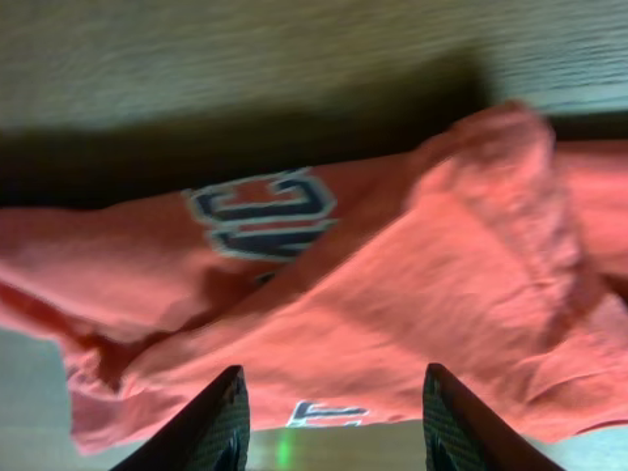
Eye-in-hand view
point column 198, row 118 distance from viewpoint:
15 cm.
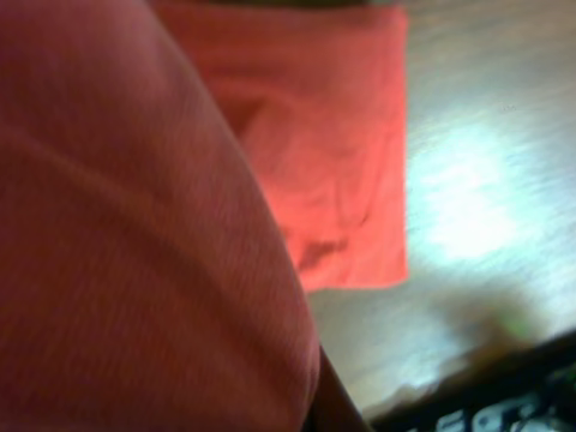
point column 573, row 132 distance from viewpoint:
29 cm.
